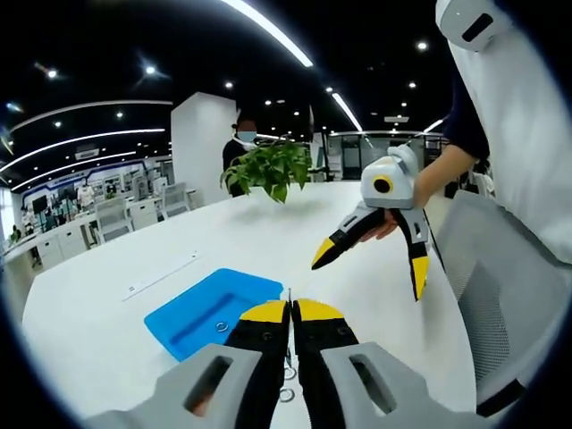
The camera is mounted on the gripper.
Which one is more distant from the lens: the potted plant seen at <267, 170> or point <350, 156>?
Point <350, 156> is farther.
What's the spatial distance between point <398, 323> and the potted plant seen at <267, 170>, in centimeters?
I'd say 67.6 centimeters.
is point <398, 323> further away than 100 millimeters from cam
yes
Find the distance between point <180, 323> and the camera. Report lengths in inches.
I'd estimate 8.0 inches.
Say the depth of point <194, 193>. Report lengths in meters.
It's about 2.846 meters away.
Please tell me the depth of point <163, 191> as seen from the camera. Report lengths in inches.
Depth: 90.3 inches.
